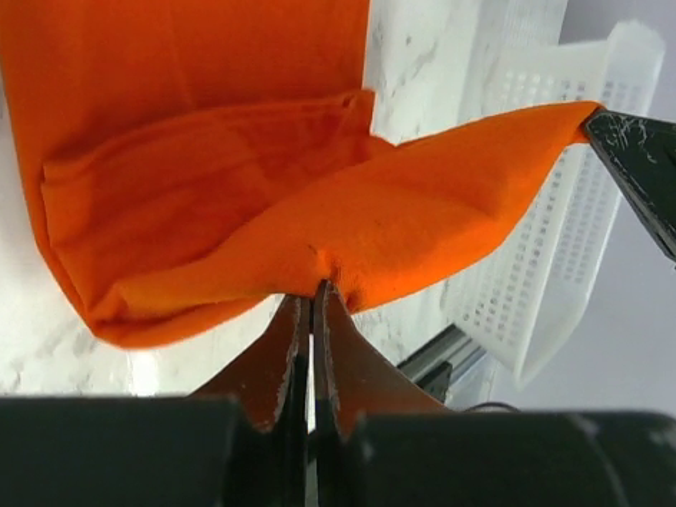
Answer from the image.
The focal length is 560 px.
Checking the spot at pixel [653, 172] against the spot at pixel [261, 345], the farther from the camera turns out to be the spot at pixel [653, 172].
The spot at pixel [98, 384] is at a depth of 27.3 cm.
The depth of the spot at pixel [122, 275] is 23.8 cm.
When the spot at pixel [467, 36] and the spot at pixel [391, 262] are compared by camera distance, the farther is the spot at pixel [467, 36].
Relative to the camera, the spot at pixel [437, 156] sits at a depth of 22.3 cm.
